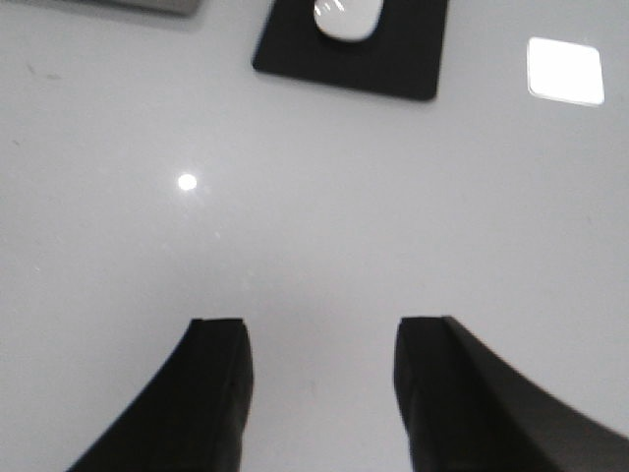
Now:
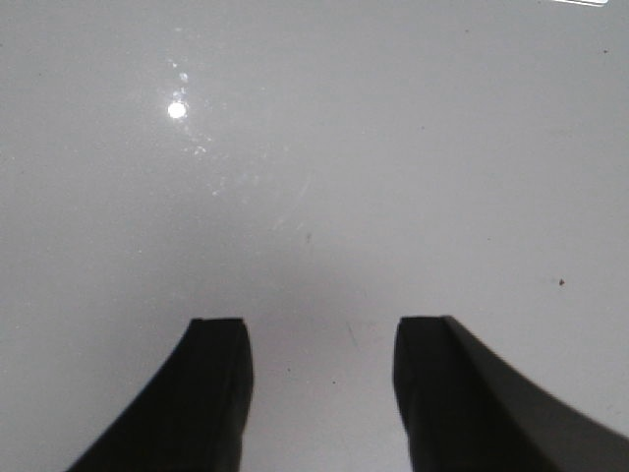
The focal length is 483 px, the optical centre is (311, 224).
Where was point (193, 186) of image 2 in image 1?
hidden
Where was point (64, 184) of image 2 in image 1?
[94, 332]
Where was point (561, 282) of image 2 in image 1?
hidden
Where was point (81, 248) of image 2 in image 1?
[104, 397]
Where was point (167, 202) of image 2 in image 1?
hidden
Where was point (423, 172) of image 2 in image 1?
hidden
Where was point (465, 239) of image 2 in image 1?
hidden
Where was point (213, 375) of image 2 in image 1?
on the gripper
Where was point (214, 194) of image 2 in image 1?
hidden
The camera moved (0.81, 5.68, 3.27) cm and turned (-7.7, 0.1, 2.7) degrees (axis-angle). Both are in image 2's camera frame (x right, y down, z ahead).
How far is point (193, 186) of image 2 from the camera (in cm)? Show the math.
Same point in image 1: hidden, so can't triangulate
Estimated depth ≈ 29.2 cm
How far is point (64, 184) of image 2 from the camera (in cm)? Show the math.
Same point in image 1: (94, 332)
Lens distortion: small
Corrected for the turn = (94, 332) rotated by (7.7, -0.1, -2.7) degrees = (101, 275)
Disparity in y = 275 - 184 = 91 px
Pixels from centre = 275 - 224 = 51 px
Depth = (focal length * move down - pixels from centre * move ahead) / disparity = (483 * 5.68 - 51 * 3.27) / 91 = (2743.44 - 166.77) / 91 = 2576.67 / 91 = 28.3 cm
